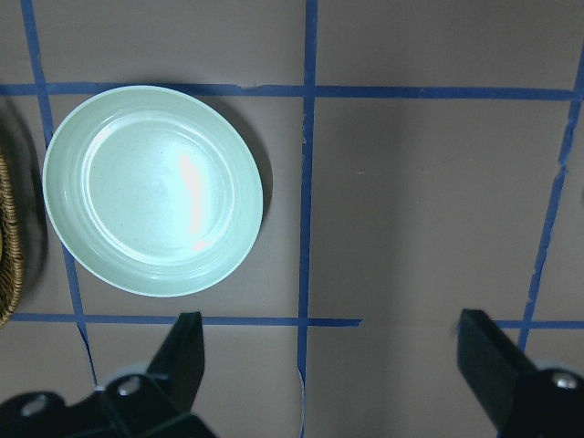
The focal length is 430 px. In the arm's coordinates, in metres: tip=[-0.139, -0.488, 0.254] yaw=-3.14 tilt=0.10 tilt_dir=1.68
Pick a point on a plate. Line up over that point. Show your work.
Plate: at (152, 186)
Going straight down, the gripper lands at: (314, 176)
Offset right in the picture: about -0.151 m
Offset up in the picture: about -0.006 m
Picture right, in the arm's axes = (cos(yaw), sin(yaw)) = (cos(-3.14), sin(-3.14)) = (-1.000, -0.002)
Picture up, in the arm's axes = (-sin(yaw), cos(yaw)) = (0.002, -1.000)
Move = offset right * picture right + offset up * picture up = -0.151 * (-1.000, -0.002) + (-0.006) * (0.002, -1.000) = (0.151, 0.006) m
Goal = tip + move = (-0.139, -0.488) + (0.151, 0.006) = (0.012, -0.482) m
Distance to move = sqrt(0.151^2 + 0.006^2) = 0.151 m
Lined up to begin with (within 0.02 m)? 0.151 >= 0.02, so no
